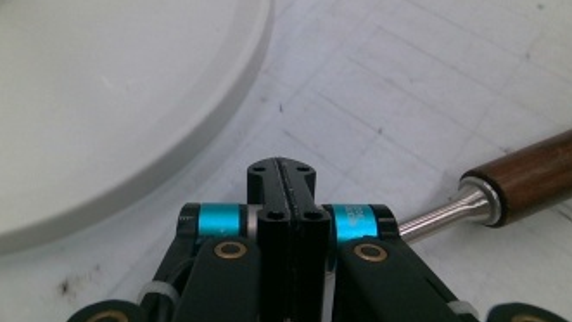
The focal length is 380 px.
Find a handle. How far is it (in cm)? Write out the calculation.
Pixel: (538, 177)
Edge pixels: (534, 145), (558, 201)
Span in pixels = sqrt((558 - 534)^2 + (201 - 145)^2) = 61 px
True span ≈ 1.7 cm
Depth = focal length * true span / span in pixels = 380 * 1.7 / 61 = 10.6 cm
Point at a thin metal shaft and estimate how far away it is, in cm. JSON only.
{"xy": [474, 206], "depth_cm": 10.5}
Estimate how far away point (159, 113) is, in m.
0.12
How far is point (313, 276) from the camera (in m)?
0.07
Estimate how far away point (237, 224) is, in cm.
7.4
